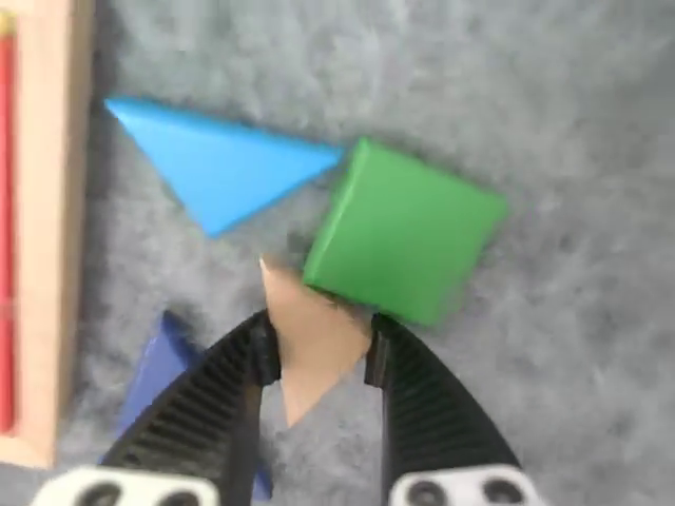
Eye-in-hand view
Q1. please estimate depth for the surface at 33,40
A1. It's 88 mm away.

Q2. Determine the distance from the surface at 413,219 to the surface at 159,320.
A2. About 65 mm apart.

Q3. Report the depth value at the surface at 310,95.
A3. About 101 mm from the camera.

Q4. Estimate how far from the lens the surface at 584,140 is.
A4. Roughly 106 mm.

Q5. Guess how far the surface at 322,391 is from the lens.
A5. I'd estimate 116 mm.

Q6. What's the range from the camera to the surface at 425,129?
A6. Looks like 104 mm.

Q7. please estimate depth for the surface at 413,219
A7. I'd estimate 105 mm.

